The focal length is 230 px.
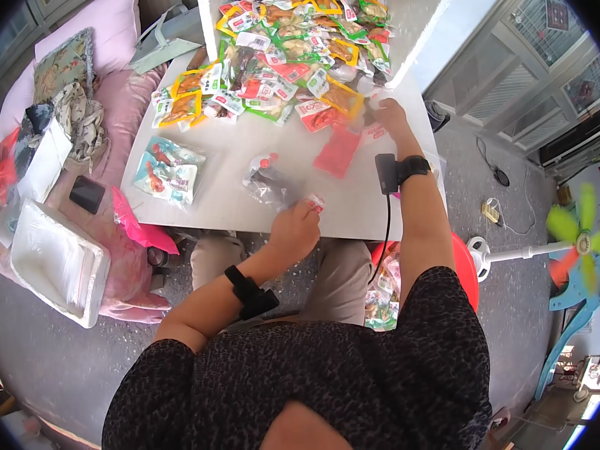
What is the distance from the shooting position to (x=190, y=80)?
0.436 metres

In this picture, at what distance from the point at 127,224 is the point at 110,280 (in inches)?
6.86

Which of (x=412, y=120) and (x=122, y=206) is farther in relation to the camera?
(x=412, y=120)

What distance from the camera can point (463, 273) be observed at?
0.773 m

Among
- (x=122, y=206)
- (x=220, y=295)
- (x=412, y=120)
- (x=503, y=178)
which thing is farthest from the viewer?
(x=503, y=178)

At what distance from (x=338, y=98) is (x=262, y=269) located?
0.421m

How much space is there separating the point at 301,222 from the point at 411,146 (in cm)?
23.9

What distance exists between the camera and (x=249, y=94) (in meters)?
0.447

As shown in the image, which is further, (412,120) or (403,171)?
(412,120)

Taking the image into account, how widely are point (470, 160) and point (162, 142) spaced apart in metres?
1.632

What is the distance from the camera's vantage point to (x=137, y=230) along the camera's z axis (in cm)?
39.6

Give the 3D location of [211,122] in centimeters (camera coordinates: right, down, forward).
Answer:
(-19.9, -23.5, 45.8)

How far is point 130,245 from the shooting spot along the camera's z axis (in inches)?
20.24

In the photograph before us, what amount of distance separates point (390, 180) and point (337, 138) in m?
0.171

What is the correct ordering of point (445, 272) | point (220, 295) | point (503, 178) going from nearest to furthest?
point (445, 272) → point (220, 295) → point (503, 178)

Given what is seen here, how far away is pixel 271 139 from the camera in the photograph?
47.3 centimetres

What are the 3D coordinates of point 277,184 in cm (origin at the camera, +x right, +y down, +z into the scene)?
(-4.3, -7.7, 42.5)

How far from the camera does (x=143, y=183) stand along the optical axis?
409mm

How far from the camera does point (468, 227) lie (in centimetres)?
106.5

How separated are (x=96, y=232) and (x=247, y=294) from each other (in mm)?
459

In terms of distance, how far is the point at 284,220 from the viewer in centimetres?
37.6

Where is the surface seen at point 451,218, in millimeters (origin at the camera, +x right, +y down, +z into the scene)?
(823, -36, 1052)

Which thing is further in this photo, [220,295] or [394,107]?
[394,107]
